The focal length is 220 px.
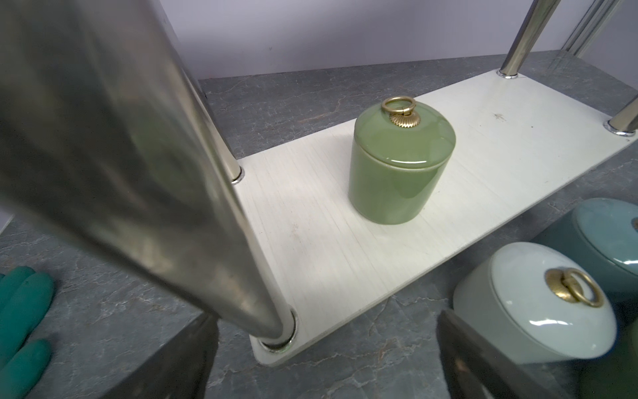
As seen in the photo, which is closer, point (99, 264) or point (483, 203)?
point (483, 203)

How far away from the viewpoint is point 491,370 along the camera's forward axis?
0.064m

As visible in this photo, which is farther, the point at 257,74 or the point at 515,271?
the point at 257,74

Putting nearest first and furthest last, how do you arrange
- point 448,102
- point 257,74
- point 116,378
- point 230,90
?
1. point 116,378
2. point 448,102
3. point 230,90
4. point 257,74

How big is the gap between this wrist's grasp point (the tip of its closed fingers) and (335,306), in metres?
0.079

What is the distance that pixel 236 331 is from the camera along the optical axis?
21.7 centimetres

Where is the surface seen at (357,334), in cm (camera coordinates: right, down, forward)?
(3.4, 12.3, 21.4)

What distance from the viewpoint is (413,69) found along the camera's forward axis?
0.530 m

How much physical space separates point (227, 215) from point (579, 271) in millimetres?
226

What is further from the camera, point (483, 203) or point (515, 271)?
point (483, 203)

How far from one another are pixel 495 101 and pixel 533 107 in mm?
48

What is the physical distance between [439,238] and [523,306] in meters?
0.068

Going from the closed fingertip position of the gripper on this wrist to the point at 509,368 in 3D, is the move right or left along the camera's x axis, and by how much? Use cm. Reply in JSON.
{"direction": "right", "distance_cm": 5.3}

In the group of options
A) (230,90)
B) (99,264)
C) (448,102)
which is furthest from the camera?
(230,90)

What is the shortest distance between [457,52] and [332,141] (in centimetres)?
53.9

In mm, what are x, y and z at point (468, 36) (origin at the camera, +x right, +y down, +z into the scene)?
(366, -374, 559)

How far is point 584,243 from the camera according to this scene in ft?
0.612

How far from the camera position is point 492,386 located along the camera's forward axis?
0.064m

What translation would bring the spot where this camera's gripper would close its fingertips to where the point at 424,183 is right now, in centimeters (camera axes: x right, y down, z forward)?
(7.5, -6.0, 6.8)

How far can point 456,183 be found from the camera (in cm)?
23.7

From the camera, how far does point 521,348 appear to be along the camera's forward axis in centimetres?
15.6

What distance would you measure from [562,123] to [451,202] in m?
0.221

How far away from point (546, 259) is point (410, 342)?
126 millimetres

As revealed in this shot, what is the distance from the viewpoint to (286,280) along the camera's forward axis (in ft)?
0.593

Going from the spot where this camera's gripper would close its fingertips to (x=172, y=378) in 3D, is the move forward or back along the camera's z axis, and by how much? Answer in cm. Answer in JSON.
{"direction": "back", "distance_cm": 2.6}

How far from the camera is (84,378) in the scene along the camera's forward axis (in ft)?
0.652

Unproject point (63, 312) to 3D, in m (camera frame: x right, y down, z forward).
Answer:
(-0.267, 0.112, 0.231)
